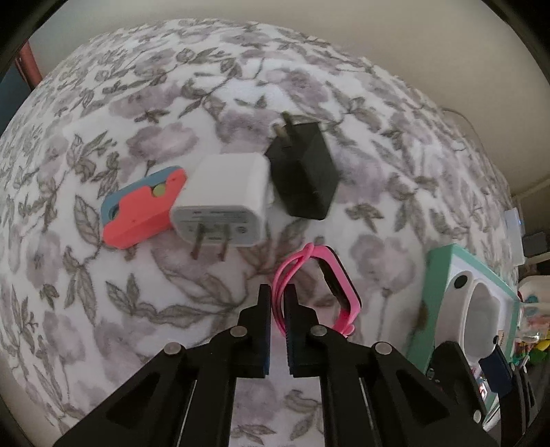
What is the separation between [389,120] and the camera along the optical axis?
0.199m

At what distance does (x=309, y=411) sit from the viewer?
0.387 feet

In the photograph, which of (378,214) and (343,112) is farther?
(343,112)

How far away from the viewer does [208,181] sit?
91 millimetres

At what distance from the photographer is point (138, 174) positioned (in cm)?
14.1

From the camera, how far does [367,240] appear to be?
15.7 centimetres

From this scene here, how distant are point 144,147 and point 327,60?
269 millimetres

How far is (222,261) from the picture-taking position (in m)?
0.137

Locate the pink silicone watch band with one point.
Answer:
(321, 285)

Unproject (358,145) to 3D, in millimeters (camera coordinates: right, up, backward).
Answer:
(82, 88, -179)

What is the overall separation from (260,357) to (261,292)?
4.4cm

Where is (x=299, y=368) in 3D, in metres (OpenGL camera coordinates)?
(0.009, -0.048, -0.066)

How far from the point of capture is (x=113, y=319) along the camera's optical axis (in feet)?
0.369

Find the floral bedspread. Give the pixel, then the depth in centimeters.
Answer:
(172, 103), 16.1 centimeters

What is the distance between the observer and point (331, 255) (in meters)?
0.116

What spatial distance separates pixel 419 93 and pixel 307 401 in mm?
467

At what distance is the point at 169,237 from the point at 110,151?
112 millimetres

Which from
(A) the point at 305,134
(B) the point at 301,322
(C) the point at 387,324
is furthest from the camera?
(C) the point at 387,324

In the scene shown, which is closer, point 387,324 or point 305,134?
point 305,134
